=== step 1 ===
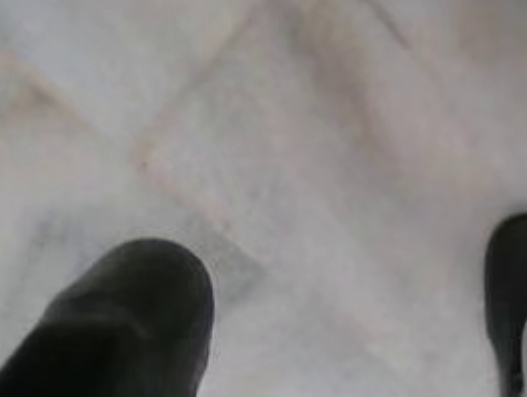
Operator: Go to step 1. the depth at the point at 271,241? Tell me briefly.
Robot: Maybe 24.3 inches.
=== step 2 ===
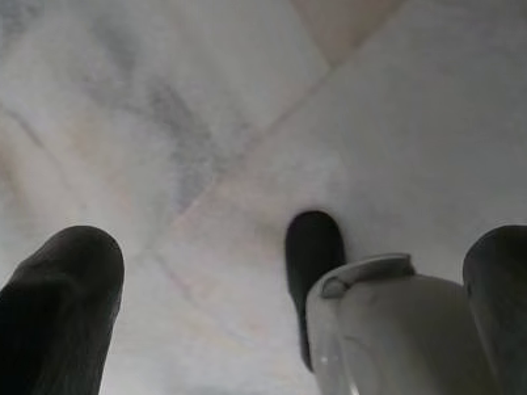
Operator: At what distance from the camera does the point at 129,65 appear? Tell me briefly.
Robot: 24.1 inches from the camera.
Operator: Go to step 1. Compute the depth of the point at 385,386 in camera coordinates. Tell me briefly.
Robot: Somewhere near 23.7 inches.
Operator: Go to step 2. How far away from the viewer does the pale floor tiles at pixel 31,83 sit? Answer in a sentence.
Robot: The depth is 24.2 inches.
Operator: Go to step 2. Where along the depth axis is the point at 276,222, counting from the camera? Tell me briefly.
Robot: Approximately 24.2 inches.
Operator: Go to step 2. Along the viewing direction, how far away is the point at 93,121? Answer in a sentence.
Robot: It's roughly 24.3 inches from the lens.
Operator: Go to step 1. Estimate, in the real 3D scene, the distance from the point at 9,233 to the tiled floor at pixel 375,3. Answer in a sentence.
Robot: I'd say 12.8 inches.
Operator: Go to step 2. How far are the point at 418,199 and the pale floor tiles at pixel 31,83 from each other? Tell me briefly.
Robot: Best guess: 18.3 inches.
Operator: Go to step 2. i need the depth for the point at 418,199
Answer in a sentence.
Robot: I'd say 24.0 inches.
